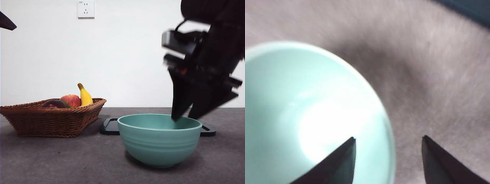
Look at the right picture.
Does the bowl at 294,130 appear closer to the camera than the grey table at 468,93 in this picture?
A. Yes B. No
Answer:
B
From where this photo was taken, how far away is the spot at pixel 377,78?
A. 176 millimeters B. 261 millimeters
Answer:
A
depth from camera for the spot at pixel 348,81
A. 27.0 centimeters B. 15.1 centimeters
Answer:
B
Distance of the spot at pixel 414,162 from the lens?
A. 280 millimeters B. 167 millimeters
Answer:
B
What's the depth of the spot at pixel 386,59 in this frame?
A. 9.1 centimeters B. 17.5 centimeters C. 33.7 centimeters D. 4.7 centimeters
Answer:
B
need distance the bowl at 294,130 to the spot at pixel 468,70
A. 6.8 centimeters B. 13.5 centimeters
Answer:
B
